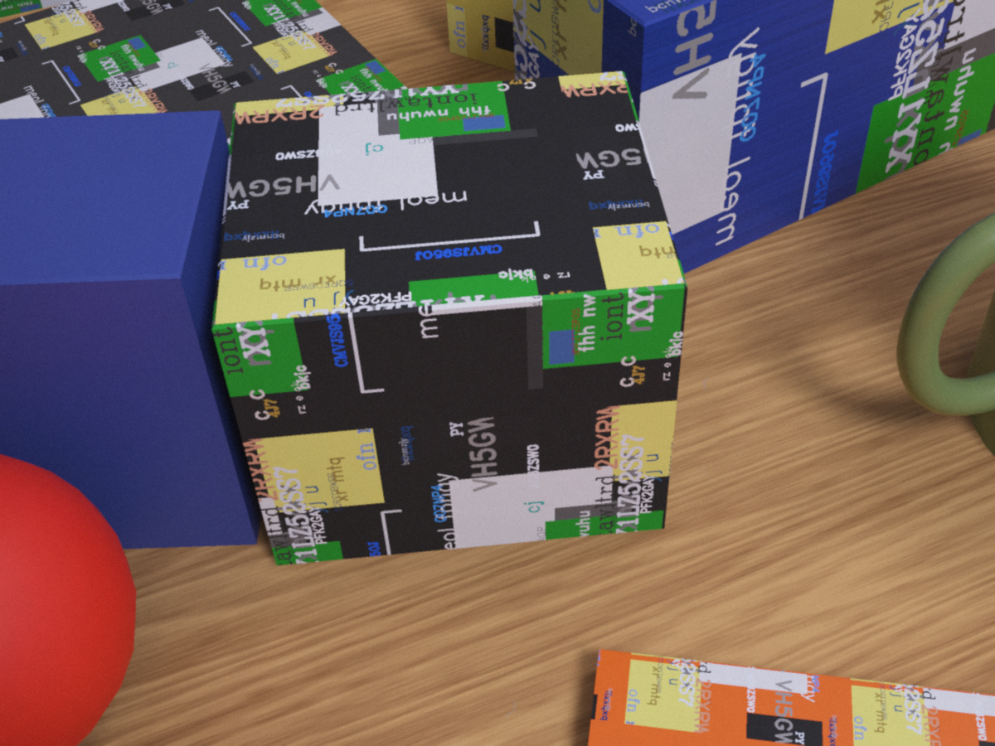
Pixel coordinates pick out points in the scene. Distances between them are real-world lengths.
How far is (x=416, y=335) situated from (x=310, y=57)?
0.203 meters

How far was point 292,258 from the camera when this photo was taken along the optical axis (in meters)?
0.285

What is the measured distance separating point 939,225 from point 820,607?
0.535 ft

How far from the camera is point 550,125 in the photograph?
0.318m

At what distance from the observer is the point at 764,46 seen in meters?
0.361

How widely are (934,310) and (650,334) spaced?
0.072 m

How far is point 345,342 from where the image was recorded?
0.910 ft

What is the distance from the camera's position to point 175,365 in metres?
0.289

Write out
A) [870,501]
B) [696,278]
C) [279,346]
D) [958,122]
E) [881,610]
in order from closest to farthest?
1. [279,346]
2. [881,610]
3. [870,501]
4. [696,278]
5. [958,122]

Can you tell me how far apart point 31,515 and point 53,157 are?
3.49 inches

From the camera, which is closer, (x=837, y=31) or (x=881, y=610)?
(x=881, y=610)

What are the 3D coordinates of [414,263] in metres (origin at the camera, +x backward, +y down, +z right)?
(-0.283, -0.025, -0.019)

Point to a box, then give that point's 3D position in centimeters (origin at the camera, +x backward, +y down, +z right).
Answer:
[449,317], at (-27.5, -1.2, -1.0)

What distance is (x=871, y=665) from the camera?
1.007 ft

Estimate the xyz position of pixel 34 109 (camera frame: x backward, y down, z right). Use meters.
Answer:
(-0.428, -0.089, -0.157)

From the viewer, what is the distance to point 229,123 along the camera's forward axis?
0.418 metres

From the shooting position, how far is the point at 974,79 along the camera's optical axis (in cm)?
43.0

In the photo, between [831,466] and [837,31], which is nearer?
[831,466]
